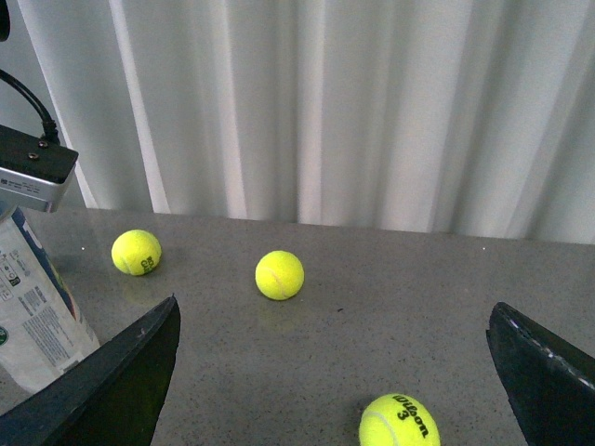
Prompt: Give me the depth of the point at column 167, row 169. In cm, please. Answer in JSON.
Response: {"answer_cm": 69.7}

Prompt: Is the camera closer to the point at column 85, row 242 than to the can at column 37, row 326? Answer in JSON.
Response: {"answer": false}

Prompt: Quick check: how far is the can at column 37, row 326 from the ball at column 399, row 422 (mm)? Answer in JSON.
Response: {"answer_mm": 317}

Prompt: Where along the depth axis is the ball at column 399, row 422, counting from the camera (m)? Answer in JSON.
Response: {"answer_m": 0.309}

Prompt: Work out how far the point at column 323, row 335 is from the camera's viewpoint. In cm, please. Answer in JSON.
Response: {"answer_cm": 47.2}

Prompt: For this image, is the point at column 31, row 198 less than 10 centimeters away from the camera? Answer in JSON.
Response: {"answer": false}

